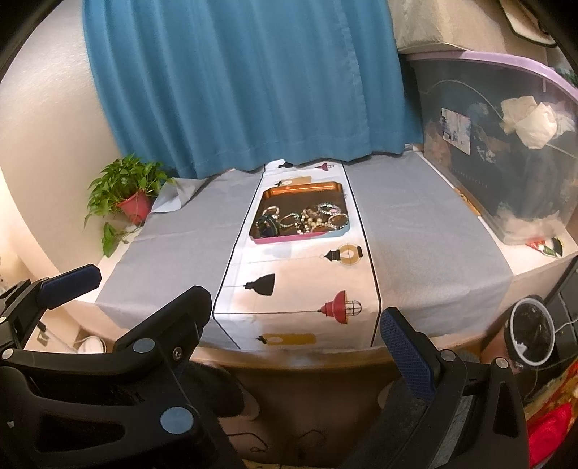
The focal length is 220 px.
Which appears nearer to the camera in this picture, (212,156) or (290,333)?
(290,333)

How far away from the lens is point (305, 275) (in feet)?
1.487

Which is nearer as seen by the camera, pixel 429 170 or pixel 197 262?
pixel 197 262

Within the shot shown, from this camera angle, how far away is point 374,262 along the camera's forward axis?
1.435 feet

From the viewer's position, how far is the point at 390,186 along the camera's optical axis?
637mm

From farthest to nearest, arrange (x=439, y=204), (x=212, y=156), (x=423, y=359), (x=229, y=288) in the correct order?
(x=212, y=156) > (x=439, y=204) > (x=229, y=288) > (x=423, y=359)

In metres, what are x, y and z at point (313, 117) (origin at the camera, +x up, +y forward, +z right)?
(0.465, 0.723, 0.088)

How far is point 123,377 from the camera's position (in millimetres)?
39

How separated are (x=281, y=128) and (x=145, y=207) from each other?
2.137 feet

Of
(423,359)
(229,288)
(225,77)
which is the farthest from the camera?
(225,77)

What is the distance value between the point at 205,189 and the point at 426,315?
37.10 inches

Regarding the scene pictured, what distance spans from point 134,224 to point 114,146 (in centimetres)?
43.7

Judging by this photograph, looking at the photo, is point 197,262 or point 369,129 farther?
point 369,129

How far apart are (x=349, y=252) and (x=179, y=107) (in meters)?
0.830

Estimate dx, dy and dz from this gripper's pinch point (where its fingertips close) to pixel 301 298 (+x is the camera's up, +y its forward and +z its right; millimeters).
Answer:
(-66, 284, 22)

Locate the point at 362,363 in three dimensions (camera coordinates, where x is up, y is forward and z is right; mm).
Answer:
(-426, 683, 260)

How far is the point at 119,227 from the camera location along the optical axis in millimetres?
825

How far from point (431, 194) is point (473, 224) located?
0.171 meters

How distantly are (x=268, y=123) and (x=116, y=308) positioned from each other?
0.860 meters

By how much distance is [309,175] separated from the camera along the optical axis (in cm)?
80.2

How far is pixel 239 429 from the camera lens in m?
0.614

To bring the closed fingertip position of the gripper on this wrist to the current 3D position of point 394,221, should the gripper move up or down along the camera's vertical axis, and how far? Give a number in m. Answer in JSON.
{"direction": "up", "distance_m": 0.094}

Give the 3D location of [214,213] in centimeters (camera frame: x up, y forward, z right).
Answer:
(10.8, 73.7, -25.9)

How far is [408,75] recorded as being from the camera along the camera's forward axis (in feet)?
1.893

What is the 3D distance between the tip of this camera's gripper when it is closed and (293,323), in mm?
298

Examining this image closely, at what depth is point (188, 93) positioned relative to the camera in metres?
0.671

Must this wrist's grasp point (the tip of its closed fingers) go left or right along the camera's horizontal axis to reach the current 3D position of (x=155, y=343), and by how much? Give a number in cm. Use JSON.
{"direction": "left", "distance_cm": 4.0}
